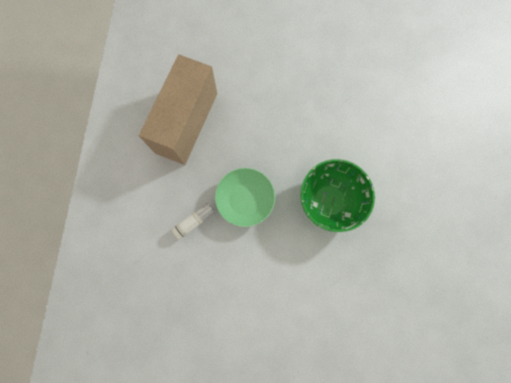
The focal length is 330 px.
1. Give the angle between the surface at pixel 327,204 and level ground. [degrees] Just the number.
0
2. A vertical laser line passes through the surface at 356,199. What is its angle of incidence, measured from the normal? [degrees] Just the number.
49
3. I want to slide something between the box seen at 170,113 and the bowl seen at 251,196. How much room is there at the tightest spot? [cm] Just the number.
6.9
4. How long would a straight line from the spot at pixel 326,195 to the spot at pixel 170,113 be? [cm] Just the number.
27.4
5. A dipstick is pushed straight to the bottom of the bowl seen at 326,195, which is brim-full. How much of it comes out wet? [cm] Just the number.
5.1
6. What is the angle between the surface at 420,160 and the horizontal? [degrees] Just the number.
0
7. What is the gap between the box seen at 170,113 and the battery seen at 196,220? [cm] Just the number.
7.5
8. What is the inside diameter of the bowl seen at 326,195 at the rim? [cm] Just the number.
10.4
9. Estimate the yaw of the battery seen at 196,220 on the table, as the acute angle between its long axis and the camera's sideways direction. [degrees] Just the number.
38
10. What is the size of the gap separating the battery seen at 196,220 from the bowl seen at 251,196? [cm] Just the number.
1.0
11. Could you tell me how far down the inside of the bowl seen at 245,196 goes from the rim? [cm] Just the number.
2.2
